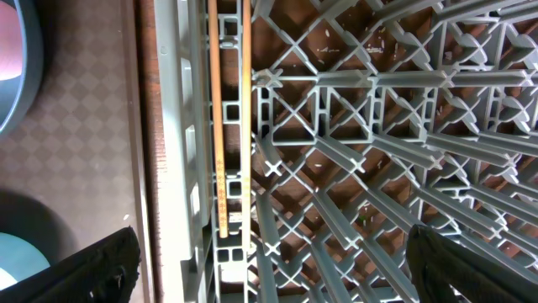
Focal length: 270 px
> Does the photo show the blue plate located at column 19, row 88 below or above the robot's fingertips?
Above.
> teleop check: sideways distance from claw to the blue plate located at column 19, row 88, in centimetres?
Left by 16.0 centimetres.
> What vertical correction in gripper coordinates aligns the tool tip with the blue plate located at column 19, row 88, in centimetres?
Up by 3.5 centimetres.
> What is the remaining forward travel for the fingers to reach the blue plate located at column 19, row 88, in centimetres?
10.2 centimetres.
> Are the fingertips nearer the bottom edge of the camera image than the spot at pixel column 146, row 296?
No.
